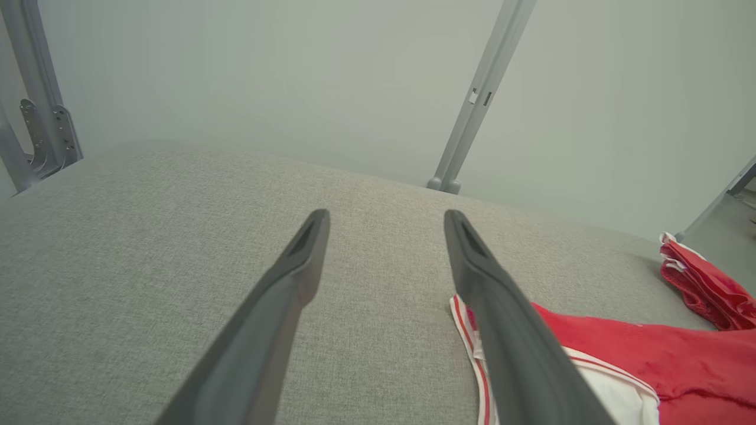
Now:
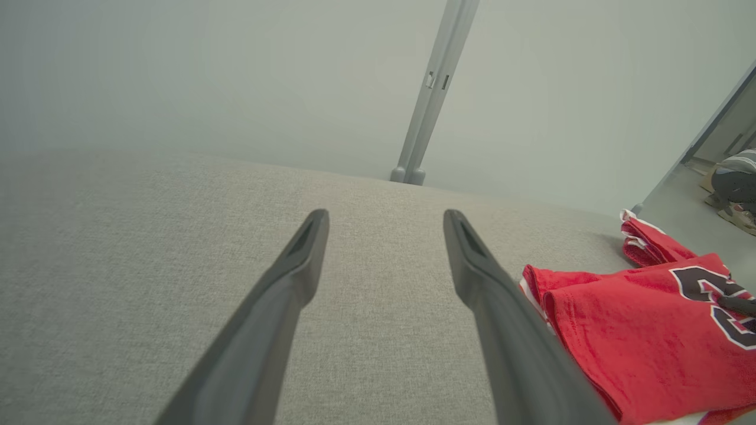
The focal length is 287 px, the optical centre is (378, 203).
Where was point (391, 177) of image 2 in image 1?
[427, 186]
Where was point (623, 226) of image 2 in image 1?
[663, 249]
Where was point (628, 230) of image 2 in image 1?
[667, 253]
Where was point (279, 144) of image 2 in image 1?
[325, 149]
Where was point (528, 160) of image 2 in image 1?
[566, 179]
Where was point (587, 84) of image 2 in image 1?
[631, 107]
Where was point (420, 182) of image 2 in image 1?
[455, 192]
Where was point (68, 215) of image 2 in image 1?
[164, 195]
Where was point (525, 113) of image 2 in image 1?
[566, 132]
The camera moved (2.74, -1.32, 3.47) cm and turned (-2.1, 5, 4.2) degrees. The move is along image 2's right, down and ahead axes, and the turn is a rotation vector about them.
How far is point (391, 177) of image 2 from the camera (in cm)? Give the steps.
Same point in image 1: (427, 186)
Lens distortion: small
Corrected for the turn = (427, 186) rotated by (2.1, -5, -4.2) degrees = (400, 173)
Parallax in x = 400 − 391 = 9 px, too small to triangulate
Depth ≈ 80.0 cm
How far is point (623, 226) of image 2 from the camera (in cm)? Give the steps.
Same point in image 1: (663, 249)
Lens distortion: too large to triangulate
Depth ≈ 43.6 cm
